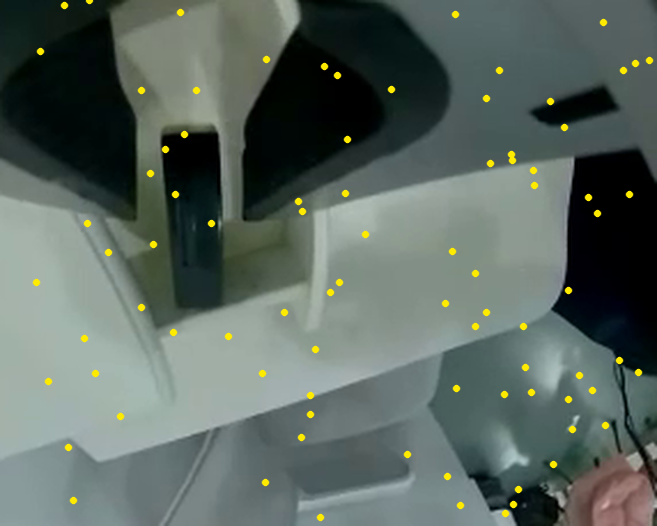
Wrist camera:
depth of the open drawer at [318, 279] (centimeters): 14.7
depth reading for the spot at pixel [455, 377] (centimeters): 143.3
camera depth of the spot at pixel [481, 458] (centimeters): 179.3
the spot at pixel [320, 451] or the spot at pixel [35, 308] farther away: spot at pixel [320, 451]
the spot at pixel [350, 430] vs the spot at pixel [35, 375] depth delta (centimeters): 59.4
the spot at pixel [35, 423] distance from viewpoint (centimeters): 11.5
